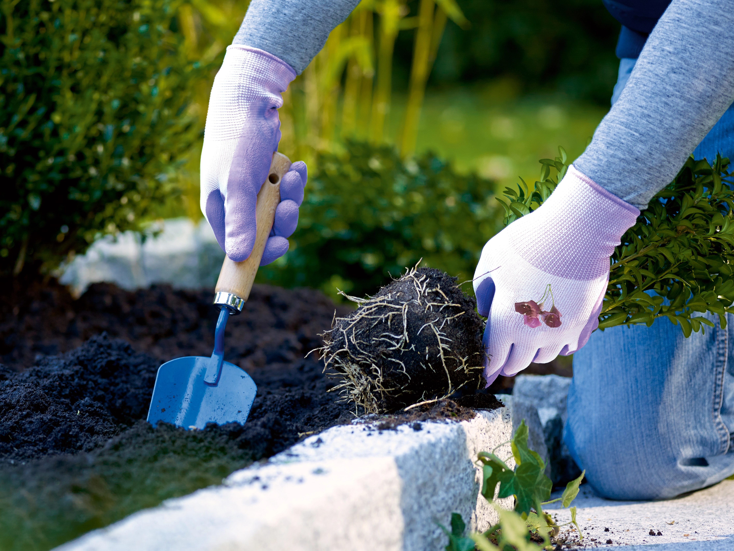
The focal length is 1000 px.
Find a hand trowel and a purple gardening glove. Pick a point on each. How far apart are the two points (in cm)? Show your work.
Hand trowel: pixel (216, 375), depth: about 82.2 cm
Purple gardening glove: pixel (246, 153), depth: about 80.8 cm
Offset across the image: about 18.4 cm
Depth offset = 82.2 - 80.8 = 1.4 cm
Distance = sqrt(offset across the image^2 + depth offset^2) = sqrt(18.4^2 + 1.4^2) = 18.5 cm
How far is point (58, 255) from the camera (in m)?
1.13
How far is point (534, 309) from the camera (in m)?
0.75
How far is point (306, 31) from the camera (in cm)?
81.6
